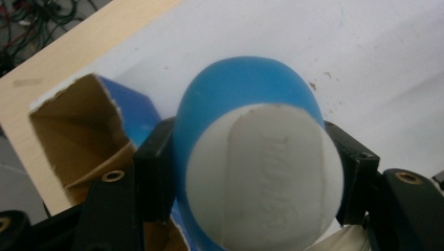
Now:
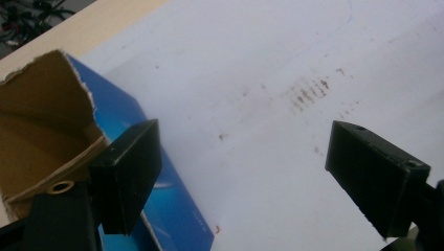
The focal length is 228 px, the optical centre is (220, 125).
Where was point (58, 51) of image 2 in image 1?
[92, 75]
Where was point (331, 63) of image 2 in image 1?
[320, 66]
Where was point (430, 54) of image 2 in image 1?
[410, 60]
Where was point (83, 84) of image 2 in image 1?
[112, 100]
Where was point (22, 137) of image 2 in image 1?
[65, 136]
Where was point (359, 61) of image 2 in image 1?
[346, 65]
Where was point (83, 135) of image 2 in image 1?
[106, 127]
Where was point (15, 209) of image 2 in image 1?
[71, 192]
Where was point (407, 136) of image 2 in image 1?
[381, 133]
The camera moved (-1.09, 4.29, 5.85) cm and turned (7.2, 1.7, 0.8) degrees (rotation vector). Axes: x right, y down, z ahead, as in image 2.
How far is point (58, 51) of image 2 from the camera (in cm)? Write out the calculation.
Same point in image 1: (92, 75)
Lens distortion: small
Without the rotation = (92, 75) rotated by (-7.2, -1.7, -0.8) degrees = (85, 106)
Shift in y = 106 - 51 = 55 px
Pixels from centre = 106 - 125 = -19 px
Depth = (focal length × move down - pixels from centre × move ahead) / shift = (228 × 4.29 - (-19) × 5.85) / 55 = (978.12 - (-111.15)) / 55 = 1089.27 / 55 = 19.8 cm
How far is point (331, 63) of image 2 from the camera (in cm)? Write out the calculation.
Same point in image 1: (320, 66)
Lens distortion: small
Without the rotation = (320, 66) rotated by (-7.2, -1.7, -0.8) degrees = (309, 95)
Shift in y = 95 - 63 = 32 px
Pixels from centre = 95 - 125 = -30 px
Depth = (focal length × move down - pixels from centre × move ahead) / shift = (228 × 4.29 - (-30) × 5.85) / 32 = (978.12 - (-175.5)) / 32 = 1153.62 / 32 = 36.1 cm
